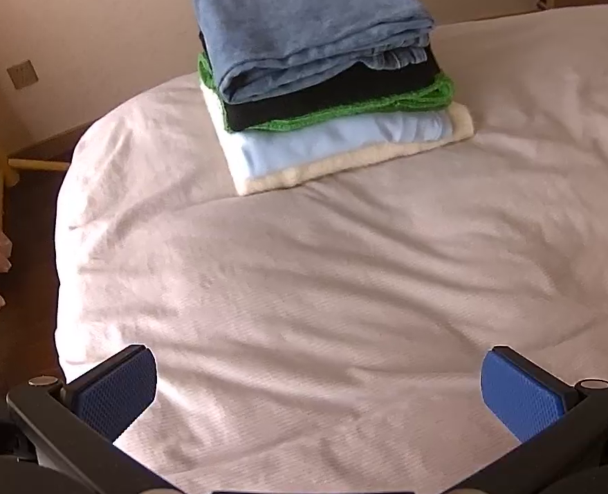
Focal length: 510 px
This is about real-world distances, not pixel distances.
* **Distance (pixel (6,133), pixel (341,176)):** 1.402 metres
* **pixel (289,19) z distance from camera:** 0.497 metres
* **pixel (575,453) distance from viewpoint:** 0.067 metres
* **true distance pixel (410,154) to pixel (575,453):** 0.581 metres
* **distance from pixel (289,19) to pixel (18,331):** 1.056 metres
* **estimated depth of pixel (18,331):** 1.146 metres
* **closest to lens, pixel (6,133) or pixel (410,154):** Pixel (410,154)
